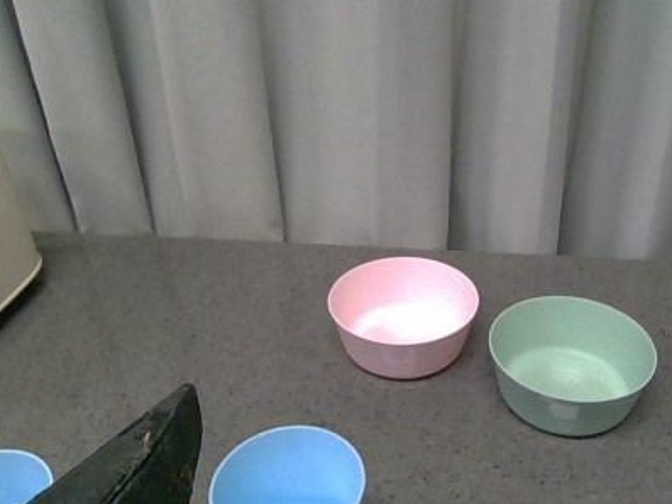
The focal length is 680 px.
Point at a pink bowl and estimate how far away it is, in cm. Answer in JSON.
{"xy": [402, 312], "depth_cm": 58.7}
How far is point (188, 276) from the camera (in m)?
0.648
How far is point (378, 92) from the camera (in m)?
0.601
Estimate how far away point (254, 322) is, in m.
0.583
